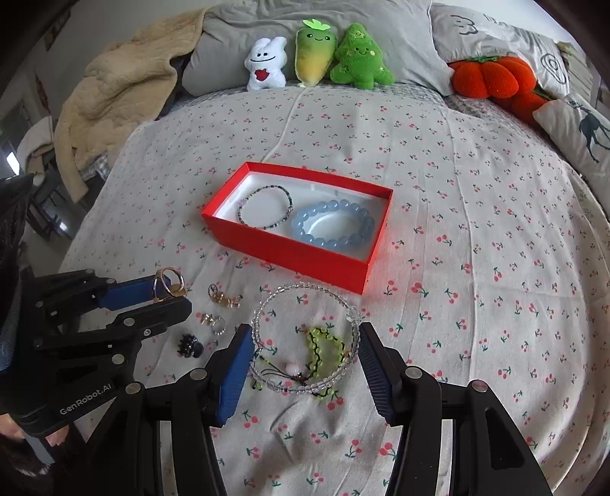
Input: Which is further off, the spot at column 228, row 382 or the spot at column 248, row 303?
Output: spot at column 248, row 303
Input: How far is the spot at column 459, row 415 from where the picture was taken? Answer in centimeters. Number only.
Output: 5.4
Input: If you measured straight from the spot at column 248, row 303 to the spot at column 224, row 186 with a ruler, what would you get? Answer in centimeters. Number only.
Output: 13.2
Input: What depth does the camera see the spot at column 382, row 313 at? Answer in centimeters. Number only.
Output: 20.1
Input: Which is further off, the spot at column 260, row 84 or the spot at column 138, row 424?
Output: spot at column 260, row 84
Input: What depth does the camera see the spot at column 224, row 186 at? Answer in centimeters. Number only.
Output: 24.2
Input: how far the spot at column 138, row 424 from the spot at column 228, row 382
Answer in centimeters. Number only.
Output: 3.6
